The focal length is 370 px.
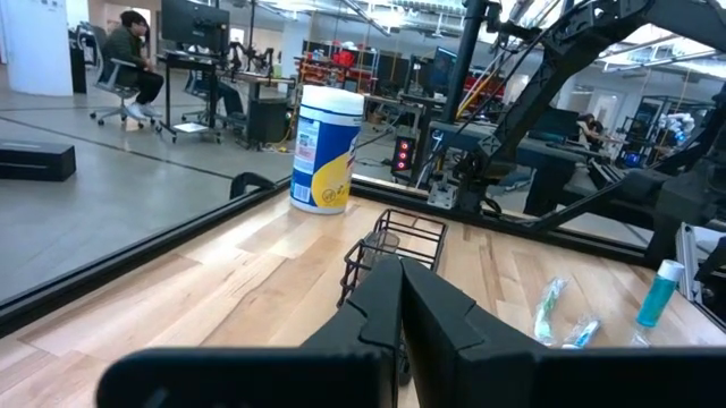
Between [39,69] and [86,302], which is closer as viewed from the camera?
[86,302]

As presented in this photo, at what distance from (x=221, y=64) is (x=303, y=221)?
3.69m

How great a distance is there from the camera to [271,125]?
12.955 ft

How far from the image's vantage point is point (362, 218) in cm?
70.6

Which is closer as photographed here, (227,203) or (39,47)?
(227,203)

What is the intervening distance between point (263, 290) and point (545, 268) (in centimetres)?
48.2

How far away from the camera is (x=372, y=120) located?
169.82 inches

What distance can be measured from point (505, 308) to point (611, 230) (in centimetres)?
48.7

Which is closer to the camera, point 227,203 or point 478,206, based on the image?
point 227,203

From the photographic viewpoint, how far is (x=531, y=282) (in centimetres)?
57.6

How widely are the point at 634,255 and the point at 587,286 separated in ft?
0.70

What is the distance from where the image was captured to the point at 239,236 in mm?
548

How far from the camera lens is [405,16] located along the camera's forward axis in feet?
14.11

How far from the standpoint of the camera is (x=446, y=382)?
0.06 meters

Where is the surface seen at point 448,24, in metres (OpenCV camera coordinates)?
(0.958, -2.137, 4.246)

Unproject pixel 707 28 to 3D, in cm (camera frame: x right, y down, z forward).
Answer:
(38.5, -20.2, 41.2)

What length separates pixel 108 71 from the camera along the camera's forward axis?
3498 mm
